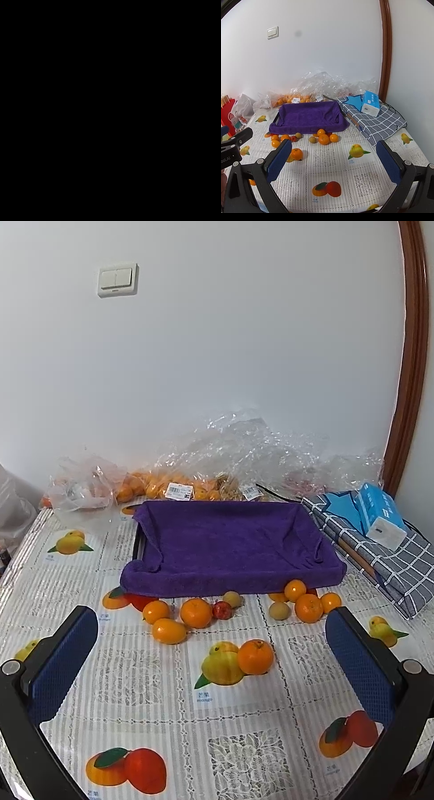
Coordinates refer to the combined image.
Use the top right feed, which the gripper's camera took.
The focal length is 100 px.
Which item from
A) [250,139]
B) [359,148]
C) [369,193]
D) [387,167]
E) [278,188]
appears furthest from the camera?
[250,139]

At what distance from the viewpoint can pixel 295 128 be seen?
0.405 metres

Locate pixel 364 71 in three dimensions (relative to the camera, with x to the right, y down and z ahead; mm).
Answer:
(273, -265, 678)

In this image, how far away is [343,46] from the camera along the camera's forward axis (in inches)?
23.21

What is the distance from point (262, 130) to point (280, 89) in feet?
1.214

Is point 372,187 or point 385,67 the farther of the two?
point 385,67

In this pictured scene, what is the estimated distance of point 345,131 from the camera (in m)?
0.420

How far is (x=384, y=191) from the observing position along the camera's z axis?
177 mm

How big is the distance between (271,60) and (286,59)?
125 mm

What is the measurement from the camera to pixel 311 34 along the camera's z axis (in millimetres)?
536

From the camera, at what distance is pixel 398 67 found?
0.510m

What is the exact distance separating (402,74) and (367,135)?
473mm

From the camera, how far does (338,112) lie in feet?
1.593

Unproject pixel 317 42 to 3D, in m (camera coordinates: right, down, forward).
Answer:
(-0.074, -0.425, 0.569)

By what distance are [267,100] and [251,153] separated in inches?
12.42

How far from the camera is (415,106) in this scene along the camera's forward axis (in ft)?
1.331

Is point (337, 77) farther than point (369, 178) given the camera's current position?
Yes
